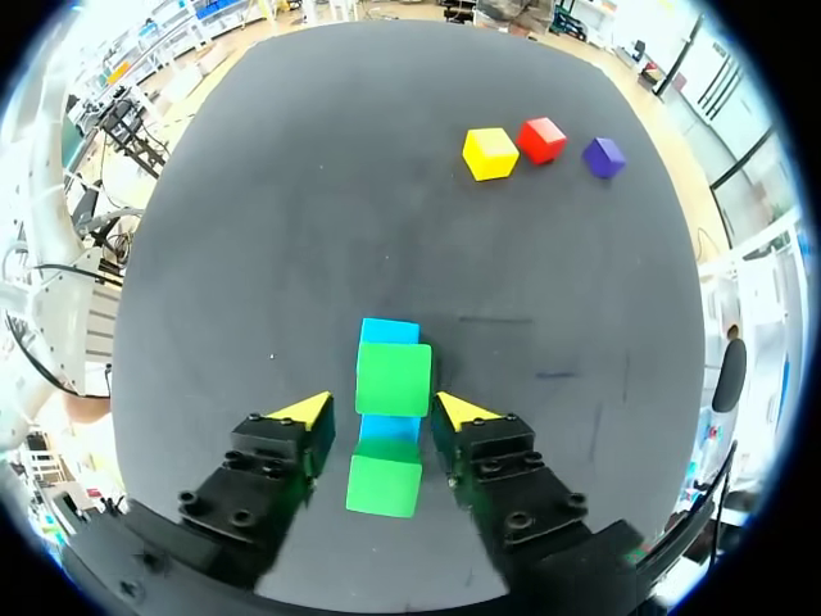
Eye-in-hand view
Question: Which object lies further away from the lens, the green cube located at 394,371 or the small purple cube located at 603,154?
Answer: the small purple cube

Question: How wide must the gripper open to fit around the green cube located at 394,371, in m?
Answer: 0.029m

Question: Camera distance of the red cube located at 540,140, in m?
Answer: 0.171m

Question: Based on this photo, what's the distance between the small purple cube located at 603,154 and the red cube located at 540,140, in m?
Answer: 0.076m

